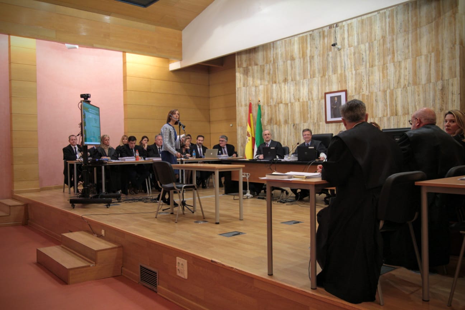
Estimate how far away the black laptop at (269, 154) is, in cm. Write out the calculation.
Edge pixels: (262, 153), (276, 153)
Physical size ~ 22.0 cm
Apparent size = 276 - 262 = 14 px
Focal length ~ 380 px
Depth = focal length * physical size / apparent size = 380 * 22.0 / 14 = 597.1 cm
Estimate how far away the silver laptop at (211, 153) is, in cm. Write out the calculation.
Edge pixels: (204, 153), (217, 153)
Physical size ~ 25.2 cm
Apparent size = 217 - 204 = 13 px
Depth = focal length * physical size / apparent size = 380 * 25.2 / 13 = 736.6 cm
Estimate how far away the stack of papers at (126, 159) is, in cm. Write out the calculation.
Edge pixels: (118, 159), (135, 159)
Physical size ~ 30.7 cm
Apparent size = 135 - 118 = 17 px
Depth = focal length * physical size / apparent size = 380 * 30.7 / 17 = 686.2 cm
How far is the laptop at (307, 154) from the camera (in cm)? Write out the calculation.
Edge pixels: (297, 154), (317, 154)
Physical size ~ 30.1 cm
Apparent size = 317 - 297 = 20 px
Depth = focal length * physical size / apparent size = 380 * 30.1 / 20 = 571.9 cm
